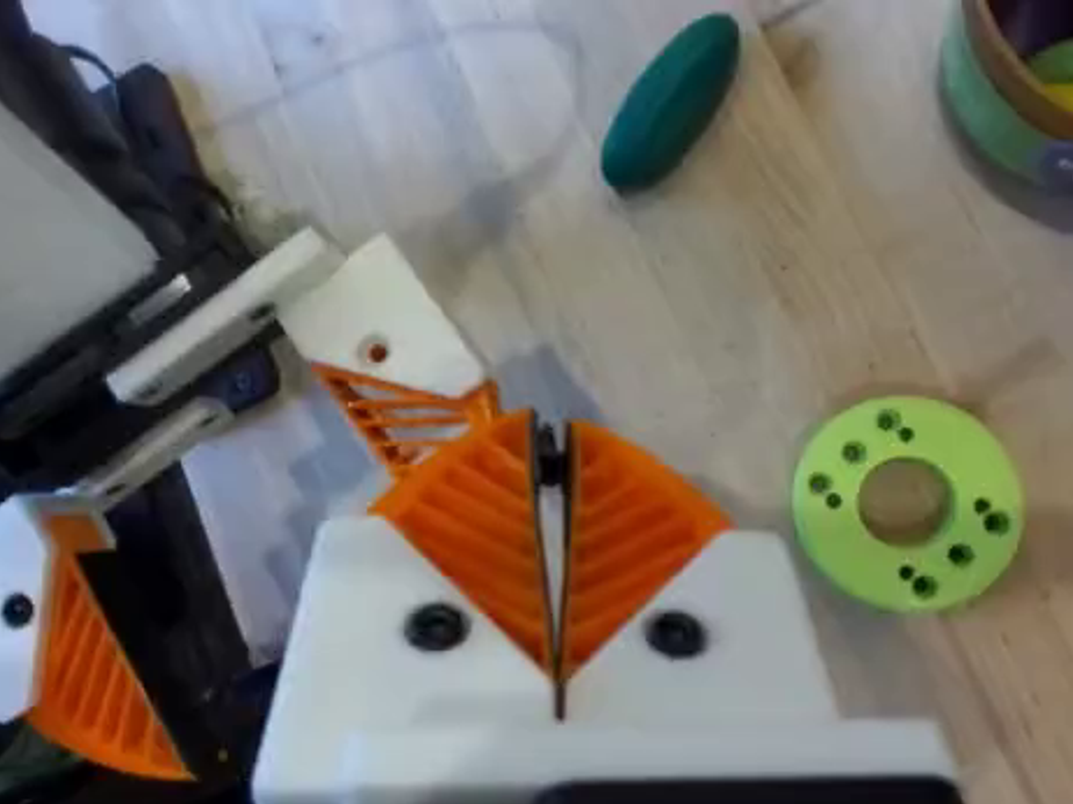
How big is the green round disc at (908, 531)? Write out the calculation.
Real size ≈ 8.6 cm
Edges: (908, 398), (908, 609)
Size in the image = 609 - 398 = 211 px
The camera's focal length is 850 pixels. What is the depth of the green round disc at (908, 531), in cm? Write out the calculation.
Distance from the camera = focal length * real size / size in the image = 850 * 8.6 / 211 = 34.6 cm
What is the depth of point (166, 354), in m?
0.23
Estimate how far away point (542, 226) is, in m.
0.41
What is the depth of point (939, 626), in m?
0.36
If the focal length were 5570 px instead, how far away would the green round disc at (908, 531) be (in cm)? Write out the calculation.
Distance from the camera = focal length * real size / size in the image = 5570 * 8.6 / 211 = 227.0 cm
